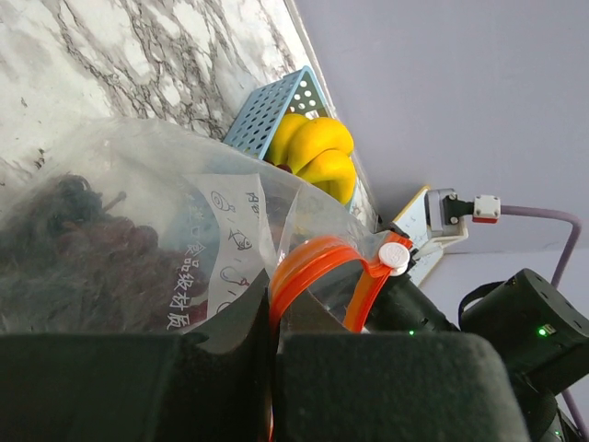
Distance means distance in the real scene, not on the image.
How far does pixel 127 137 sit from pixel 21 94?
0.07m

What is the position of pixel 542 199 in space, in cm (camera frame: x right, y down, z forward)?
(56.4, -6.1, 82.3)

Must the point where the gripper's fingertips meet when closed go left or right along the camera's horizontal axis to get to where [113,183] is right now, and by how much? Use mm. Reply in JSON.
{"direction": "left", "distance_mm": 133}

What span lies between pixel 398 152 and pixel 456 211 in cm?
57.0

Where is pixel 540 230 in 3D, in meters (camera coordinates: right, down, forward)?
(0.614, 0.012, 0.903)

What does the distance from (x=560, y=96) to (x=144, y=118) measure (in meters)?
0.70

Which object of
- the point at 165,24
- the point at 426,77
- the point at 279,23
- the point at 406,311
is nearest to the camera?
the point at 406,311

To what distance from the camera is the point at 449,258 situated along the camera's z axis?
106.8 cm

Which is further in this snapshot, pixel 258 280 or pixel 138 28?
pixel 138 28

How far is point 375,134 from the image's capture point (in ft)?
2.65

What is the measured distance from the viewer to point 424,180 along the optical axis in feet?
2.87

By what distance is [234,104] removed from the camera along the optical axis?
0.45 meters

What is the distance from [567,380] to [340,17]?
62.0cm

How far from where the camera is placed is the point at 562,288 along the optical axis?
881mm

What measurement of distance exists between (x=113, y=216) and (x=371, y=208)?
74.0 centimetres

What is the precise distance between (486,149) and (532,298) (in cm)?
61.9

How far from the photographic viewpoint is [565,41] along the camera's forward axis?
1.870 feet

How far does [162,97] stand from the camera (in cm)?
34.7

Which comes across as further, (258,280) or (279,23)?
(279,23)

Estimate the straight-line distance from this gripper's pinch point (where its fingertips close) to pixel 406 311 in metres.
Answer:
0.17

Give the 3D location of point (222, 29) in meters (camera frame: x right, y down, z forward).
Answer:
(-0.093, -0.241, 0.438)

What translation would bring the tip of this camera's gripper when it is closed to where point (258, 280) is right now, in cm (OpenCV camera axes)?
(-0.6, 0.0, -2.9)

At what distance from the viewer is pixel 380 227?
3.228 feet

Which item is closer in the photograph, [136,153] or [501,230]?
[136,153]

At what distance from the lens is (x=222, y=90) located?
42.9 cm

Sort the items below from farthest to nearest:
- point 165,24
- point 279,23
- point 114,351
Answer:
point 279,23
point 165,24
point 114,351

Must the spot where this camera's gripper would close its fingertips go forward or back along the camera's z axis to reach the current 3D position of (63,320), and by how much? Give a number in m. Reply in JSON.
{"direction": "forward", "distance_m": 0.073}
